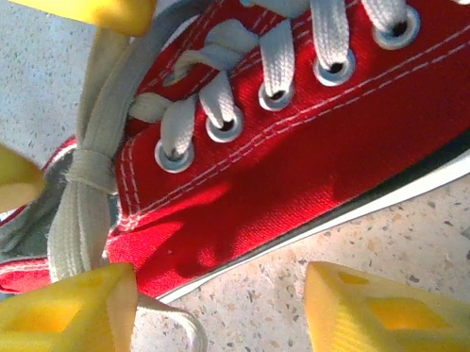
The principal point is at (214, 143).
Could you estimate the x, y, z coordinates of the red shoe relative to the camera? I'd like them in mm, and the axes are x forward, y left, z up. [98, -23, 3]
hey, could you tell me where the knot is compared to the gripper's fingertips? i'd like x, y, z in mm, with the camera's axes being x forward, y left, z up. [-1, 32, 28]
